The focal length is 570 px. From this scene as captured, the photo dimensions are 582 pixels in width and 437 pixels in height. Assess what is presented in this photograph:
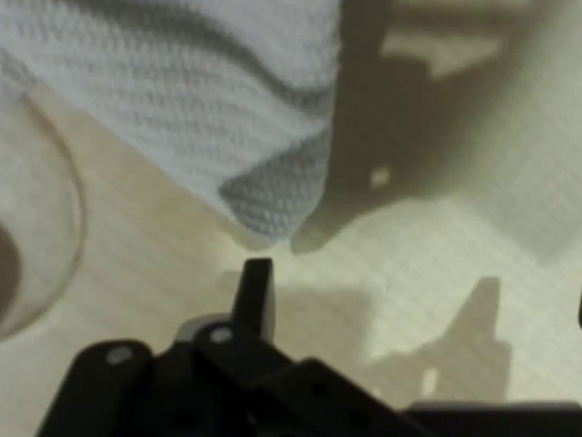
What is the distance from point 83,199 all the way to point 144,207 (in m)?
0.02

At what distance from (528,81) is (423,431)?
13.9 cm

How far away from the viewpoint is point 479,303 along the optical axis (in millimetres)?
206

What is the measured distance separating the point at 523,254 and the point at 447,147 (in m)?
0.05

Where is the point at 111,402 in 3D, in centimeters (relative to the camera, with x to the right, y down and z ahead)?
(-2.9, 3.0, 9.6)

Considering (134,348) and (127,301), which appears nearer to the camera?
(134,348)

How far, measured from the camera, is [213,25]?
0.440 ft

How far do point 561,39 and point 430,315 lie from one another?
4.01 inches

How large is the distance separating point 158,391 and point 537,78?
0.488ft

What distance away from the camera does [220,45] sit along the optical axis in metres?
0.14

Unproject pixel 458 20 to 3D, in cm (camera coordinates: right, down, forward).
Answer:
(5.1, -6.0, 17.2)

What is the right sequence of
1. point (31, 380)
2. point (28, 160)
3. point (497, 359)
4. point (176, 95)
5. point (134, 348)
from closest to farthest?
point (134, 348), point (176, 95), point (28, 160), point (31, 380), point (497, 359)

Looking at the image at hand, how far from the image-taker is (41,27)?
4.92 inches

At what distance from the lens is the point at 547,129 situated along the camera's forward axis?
0.616 feet

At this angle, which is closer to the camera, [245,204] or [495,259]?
[245,204]

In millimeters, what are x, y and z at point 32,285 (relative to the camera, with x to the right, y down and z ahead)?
(-77, 20, 177)

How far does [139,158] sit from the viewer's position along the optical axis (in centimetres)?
17.0

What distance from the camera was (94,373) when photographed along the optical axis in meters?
0.10

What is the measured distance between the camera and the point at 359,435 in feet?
0.26

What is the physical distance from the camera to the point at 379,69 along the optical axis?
173mm

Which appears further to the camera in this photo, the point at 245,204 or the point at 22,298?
the point at 22,298

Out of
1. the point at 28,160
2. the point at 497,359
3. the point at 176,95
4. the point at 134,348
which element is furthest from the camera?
the point at 497,359

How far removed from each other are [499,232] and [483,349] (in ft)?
0.15
